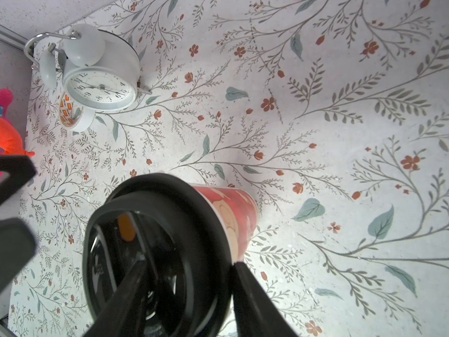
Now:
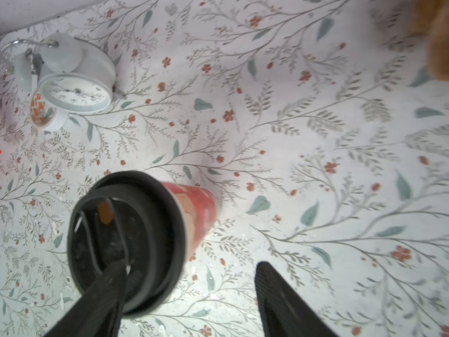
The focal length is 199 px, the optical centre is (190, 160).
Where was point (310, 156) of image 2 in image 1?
[380, 149]
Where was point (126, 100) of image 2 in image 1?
[151, 95]
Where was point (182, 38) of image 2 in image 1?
[211, 21]
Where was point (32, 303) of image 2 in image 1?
[63, 303]
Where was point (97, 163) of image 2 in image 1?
[122, 162]
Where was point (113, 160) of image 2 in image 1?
[139, 160]
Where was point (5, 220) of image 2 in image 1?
[39, 219]
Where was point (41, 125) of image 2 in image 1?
[69, 126]
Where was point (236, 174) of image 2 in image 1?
[279, 173]
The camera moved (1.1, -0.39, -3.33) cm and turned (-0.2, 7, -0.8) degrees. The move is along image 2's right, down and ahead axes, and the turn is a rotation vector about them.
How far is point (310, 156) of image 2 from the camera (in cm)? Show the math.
Match in image 1: (380, 149)
Lens distortion: small
Without the rotation = (380, 149) rotated by (0.2, -7, 0.8) degrees = (338, 152)
Shift in x = 338 - 310 = 28 px
Pixels from centre = 338 - 190 = 148 px
Depth = (focal length * move right - pixels from centre * move ahead) / shift = (199 * 1.1 - 148 * (-3.33)) / 28 = (218.9 - (-492.84)) / 28 = 711.74 / 28 = 25.4 cm
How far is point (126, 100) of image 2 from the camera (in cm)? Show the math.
Match in image 1: (151, 95)
Lens distortion: small
Without the rotation = (151, 95) rotated by (0.2, -7, 0.8) degrees = (126, 91)
Shift in y = 91 - 100 = -9 px, too small to triangulate
Estimated depth ≈ 36.5 cm
